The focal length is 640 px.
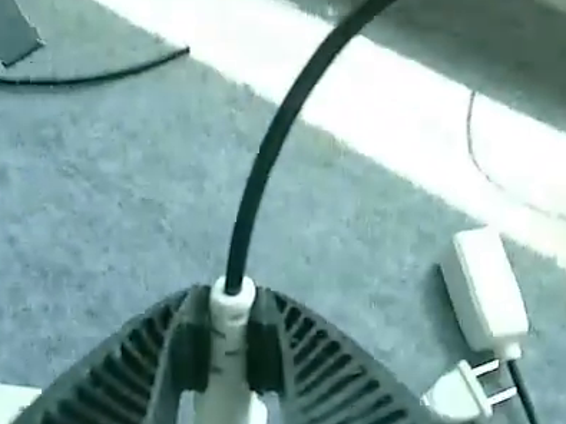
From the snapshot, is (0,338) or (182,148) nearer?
(0,338)

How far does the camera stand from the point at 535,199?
0.337 m

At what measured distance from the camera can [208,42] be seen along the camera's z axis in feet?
1.251

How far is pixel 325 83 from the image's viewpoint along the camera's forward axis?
37.1 centimetres

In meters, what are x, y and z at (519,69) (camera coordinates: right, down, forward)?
(0.144, -0.087, 0.392)

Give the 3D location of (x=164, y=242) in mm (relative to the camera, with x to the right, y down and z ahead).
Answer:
(-56, 14, 304)

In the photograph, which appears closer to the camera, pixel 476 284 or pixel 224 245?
pixel 476 284

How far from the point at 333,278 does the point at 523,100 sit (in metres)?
0.169

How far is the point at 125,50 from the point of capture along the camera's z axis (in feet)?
1.219

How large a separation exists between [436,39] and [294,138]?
125mm

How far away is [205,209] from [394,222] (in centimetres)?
9.4

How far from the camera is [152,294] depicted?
28.9cm

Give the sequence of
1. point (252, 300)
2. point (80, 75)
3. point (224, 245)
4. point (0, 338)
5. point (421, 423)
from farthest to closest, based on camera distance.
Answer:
1. point (80, 75)
2. point (224, 245)
3. point (0, 338)
4. point (252, 300)
5. point (421, 423)

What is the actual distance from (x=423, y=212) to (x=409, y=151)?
0.040 m

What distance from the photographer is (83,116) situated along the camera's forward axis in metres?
0.342

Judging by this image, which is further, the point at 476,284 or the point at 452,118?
the point at 452,118

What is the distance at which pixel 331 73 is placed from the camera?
37.6cm

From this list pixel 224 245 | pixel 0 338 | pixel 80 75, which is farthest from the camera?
pixel 80 75

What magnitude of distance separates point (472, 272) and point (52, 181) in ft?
0.663

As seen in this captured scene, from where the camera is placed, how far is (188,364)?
0.381 feet

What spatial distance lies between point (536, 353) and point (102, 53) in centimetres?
27.6

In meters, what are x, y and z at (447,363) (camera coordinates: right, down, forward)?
(0.071, 0.065, 0.284)

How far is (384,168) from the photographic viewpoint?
0.340 m
